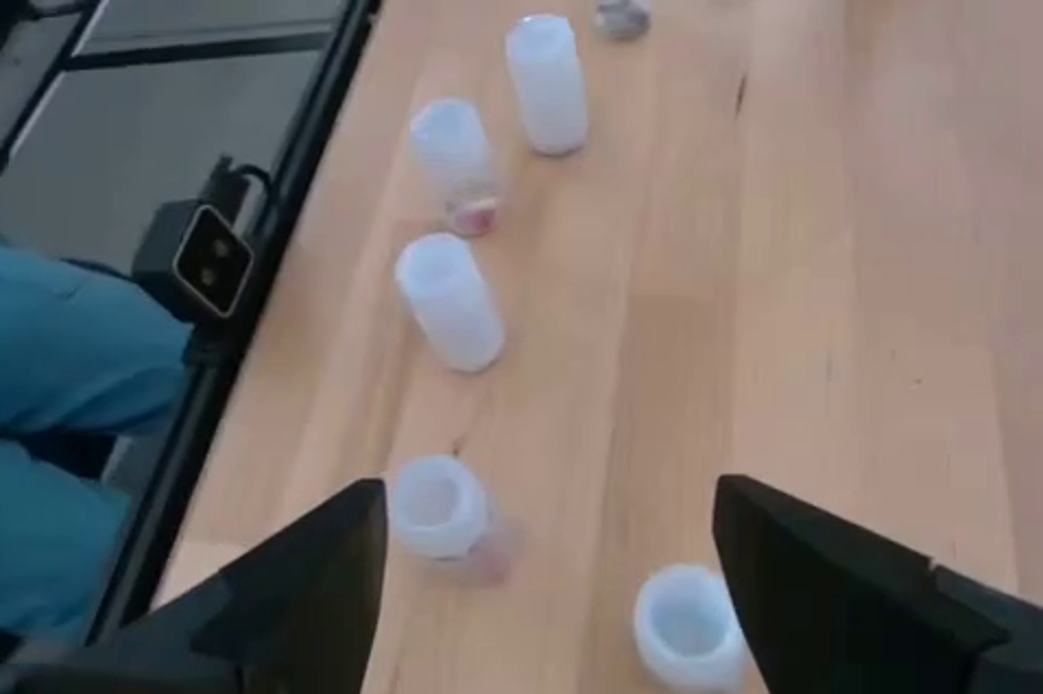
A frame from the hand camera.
* **longest extent of the vial at (450,149):** 0.067 meters
* **width across the vial at (450,149):** 0.029 meters
